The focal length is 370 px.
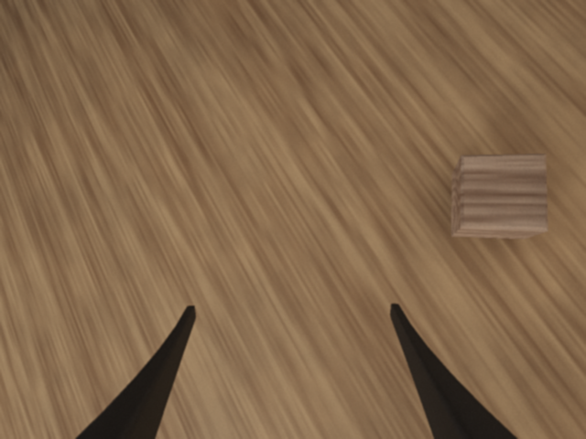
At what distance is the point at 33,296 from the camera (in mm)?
280

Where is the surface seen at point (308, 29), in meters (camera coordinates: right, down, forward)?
(0.010, -0.128, 0.252)

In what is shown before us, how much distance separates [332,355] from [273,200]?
0.10 metres

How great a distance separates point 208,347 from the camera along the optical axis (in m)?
0.24

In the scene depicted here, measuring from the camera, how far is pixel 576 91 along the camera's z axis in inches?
7.93

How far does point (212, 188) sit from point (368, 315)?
13.0 centimetres

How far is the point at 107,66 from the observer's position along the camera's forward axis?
29.6 cm

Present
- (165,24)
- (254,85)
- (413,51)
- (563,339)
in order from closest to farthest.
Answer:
(563,339) → (413,51) → (254,85) → (165,24)

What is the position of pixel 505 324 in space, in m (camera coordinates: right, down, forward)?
(0.110, 0.054, 0.193)

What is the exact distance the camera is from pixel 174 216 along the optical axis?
258mm

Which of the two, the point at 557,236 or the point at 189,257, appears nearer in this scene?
the point at 557,236

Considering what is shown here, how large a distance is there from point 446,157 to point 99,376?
26.4 cm

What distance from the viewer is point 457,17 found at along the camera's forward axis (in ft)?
0.74

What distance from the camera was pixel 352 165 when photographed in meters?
0.23

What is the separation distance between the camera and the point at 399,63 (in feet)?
0.76

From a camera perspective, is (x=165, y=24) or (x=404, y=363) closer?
(x=404, y=363)

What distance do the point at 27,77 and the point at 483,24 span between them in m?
0.35
